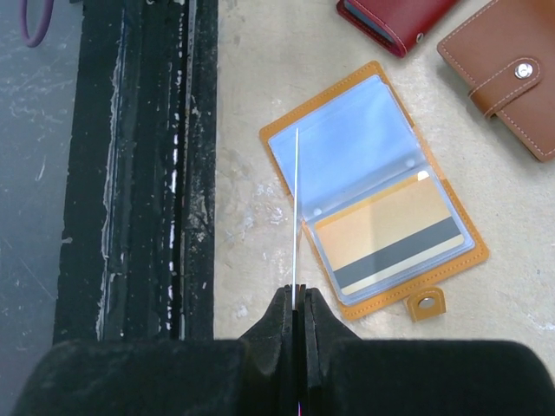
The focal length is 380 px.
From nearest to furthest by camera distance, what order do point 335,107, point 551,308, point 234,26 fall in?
point 551,308
point 335,107
point 234,26

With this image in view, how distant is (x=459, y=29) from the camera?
239mm

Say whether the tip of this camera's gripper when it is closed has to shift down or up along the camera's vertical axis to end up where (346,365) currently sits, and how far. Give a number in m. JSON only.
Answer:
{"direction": "up", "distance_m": 0.024}

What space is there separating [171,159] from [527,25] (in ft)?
0.904

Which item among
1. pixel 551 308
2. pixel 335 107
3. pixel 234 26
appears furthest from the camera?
pixel 234 26

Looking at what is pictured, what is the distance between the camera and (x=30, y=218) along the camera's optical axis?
1.184 feet

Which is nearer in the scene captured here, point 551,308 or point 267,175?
point 551,308

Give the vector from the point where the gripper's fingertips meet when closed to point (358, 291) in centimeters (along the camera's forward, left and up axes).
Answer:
(10.1, -4.6, -1.8)

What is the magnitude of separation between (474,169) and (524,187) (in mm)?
32

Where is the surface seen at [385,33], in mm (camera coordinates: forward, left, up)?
(260, -76, 123)

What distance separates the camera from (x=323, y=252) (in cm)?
26.0

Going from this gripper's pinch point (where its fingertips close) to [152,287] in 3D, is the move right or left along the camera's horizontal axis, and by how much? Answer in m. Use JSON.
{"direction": "left", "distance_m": 0.109}

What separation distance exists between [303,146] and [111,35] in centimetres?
22.5

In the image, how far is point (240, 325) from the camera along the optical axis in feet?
0.930

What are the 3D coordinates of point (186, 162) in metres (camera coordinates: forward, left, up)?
(0.323, 0.075, 0.038)

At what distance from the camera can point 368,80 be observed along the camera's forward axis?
0.267 metres

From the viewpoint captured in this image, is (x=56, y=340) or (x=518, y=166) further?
(x=56, y=340)

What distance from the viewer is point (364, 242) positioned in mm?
250

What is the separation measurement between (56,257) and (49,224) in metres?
0.032

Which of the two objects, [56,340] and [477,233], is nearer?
[477,233]

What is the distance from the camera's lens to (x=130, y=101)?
0.345 metres

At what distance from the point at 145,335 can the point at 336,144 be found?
212mm

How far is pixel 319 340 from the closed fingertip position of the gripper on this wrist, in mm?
61

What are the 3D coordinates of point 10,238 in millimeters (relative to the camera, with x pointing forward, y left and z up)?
(365, 247, -29)

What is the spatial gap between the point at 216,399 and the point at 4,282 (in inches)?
16.21

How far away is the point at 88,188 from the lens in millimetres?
343

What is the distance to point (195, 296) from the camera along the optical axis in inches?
11.85
